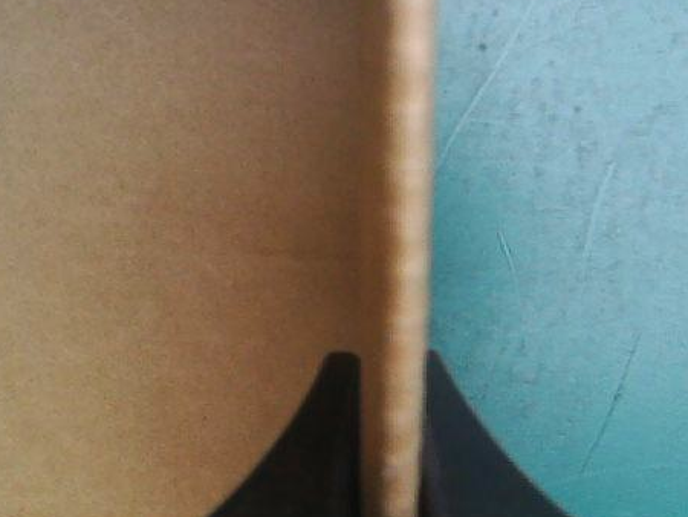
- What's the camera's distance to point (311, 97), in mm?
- It's 164 mm away.
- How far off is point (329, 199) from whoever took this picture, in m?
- I'd say 0.169 m.
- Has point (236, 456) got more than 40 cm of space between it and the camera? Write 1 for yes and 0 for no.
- 0
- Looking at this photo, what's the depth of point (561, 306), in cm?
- About 21.4 cm.
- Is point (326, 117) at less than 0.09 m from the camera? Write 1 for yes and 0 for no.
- 0
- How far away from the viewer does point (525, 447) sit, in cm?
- About 22.3 cm.
